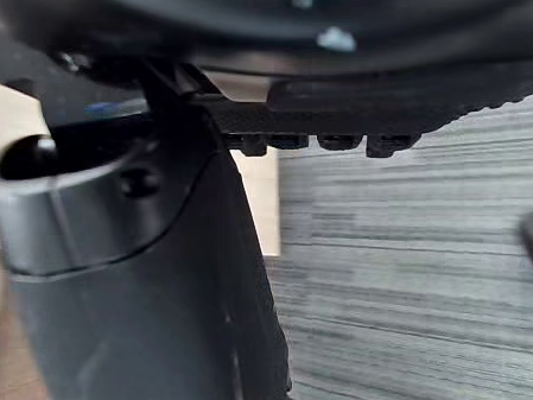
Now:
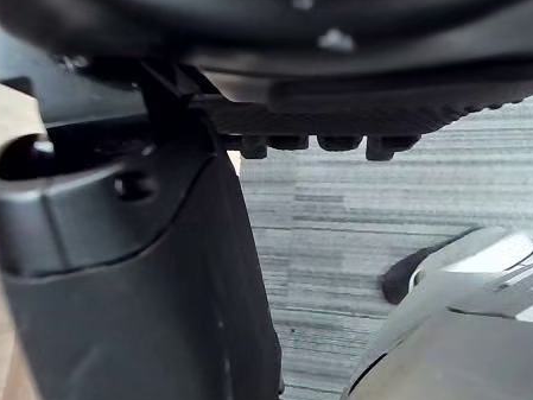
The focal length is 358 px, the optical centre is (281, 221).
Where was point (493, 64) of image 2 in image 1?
on the gripper
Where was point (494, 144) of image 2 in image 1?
[505, 156]
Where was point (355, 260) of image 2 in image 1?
[366, 274]
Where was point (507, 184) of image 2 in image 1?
[518, 199]
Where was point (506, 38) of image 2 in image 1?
on the gripper
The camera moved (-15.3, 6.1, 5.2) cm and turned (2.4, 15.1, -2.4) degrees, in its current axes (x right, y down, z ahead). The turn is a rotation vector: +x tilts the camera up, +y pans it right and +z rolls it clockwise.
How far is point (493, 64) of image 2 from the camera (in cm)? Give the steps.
Same point in image 1: it moves with the camera, so can't triangulate
Depth by eye ≈ 5.3 cm
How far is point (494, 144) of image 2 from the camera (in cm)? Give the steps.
Same point in image 1: (505, 156)
Lens distortion: small
Corrected for the turn = (505, 156) rotated by (-2.4, -15.1, 2.4) degrees = (391, 184)
Shift in x = 391 − 494 = -103 px
Pixels from centre = 391 − 281 = 110 px
Depth = (focal length × move right − pixels from centre × move ahead) ÷ shift = (358 × (-15.3) − 110 × 5.2) ÷ (-103) = (-5477.4 − 572) ÷ (-103) = -6049.4 ÷ (-103) = 58.7 cm
